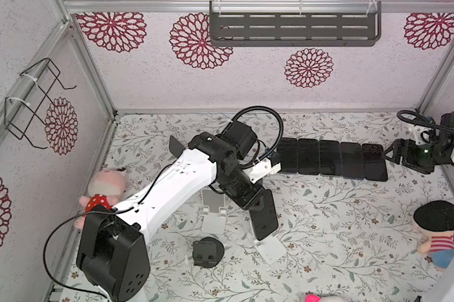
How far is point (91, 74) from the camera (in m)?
1.116
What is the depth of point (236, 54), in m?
1.101
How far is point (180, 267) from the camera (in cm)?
87.3
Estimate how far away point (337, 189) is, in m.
1.028
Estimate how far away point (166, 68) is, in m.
1.134
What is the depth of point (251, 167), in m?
0.743
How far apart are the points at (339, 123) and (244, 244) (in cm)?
57.4
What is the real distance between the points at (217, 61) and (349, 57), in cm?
44.8
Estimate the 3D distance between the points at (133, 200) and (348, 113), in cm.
94.2
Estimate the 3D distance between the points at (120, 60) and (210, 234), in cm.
65.5
